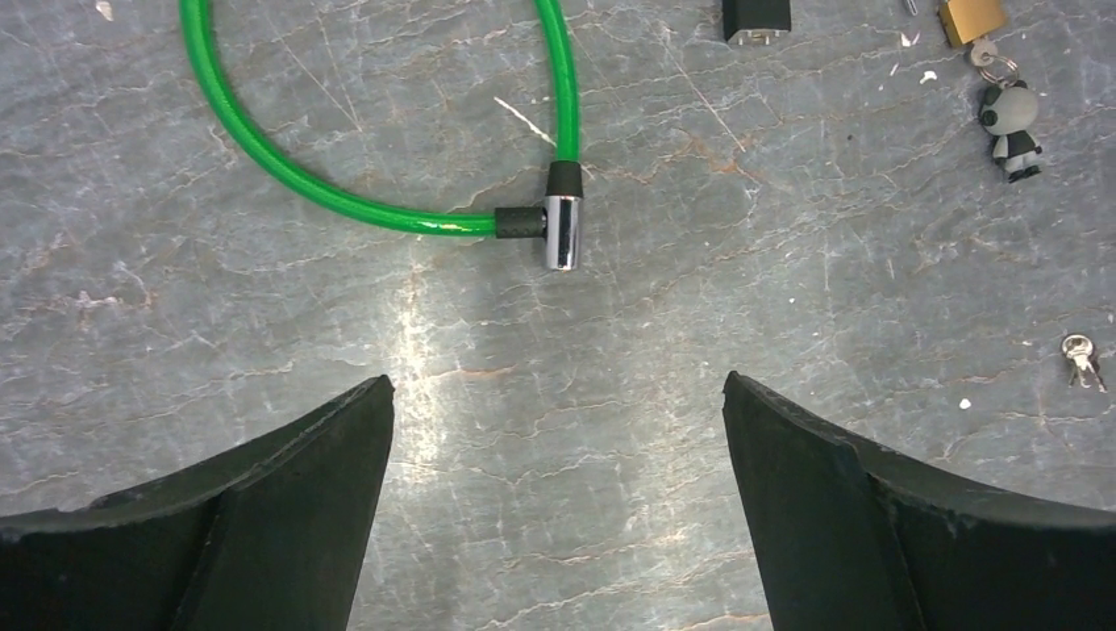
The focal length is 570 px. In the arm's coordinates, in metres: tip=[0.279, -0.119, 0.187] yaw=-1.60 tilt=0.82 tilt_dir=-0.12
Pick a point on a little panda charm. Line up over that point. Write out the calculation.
Little panda charm: at (1010, 104)
Spot straight below the gripper: (533, 331)
Offset right in the picture ≈ 0.272 m
Offset up in the picture ≈ 0.130 m
Picture right, in the arm's axes = (cos(yaw), sin(yaw)) = (cos(-1.60), sin(-1.60)) = (-0.029, -1.000)
Picture up, in the arm's axes = (-sin(yaw), cos(yaw)) = (1.000, -0.029)
Move = offset right * picture right + offset up * picture up = 0.272 * (-0.029, -1.000) + 0.130 * (1.000, -0.029) = (0.122, -0.276) m
New position = tip + move = (0.279, -0.119) + (0.122, -0.276) = (0.401, -0.395) m
Distance to move = sqrt(0.122^2 + (-0.276)^2) = 0.302 m
Lined up to begin with (within 0.02 m)? 0.302 >= 0.02, so no
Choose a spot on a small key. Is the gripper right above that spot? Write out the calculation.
Small key: at (1079, 349)
Spot straight below the gripper: (533, 331)
Offset right in the picture ≈ 0.348 m
Offset up in the picture ≈ -0.015 m
Picture right, in the arm's axes = (cos(yaw), sin(yaw)) = (cos(-1.60), sin(-1.60)) = (-0.029, -1.000)
Picture up, in the arm's axes = (-sin(yaw), cos(yaw)) = (1.000, -0.029)
Move = offset right * picture right + offset up * picture up = 0.348 * (-0.029, -1.000) + (-0.015) * (1.000, -0.029) = (-0.025, -0.348) m
New position = tip + move = (0.279, -0.119) + (-0.025, -0.348) = (0.254, -0.467) m
Distance to move = sqrt((-0.025)^2 + (-0.348)^2) = 0.349 m
Lined up (within 0.02 m)? 0.349 >= 0.02, so no
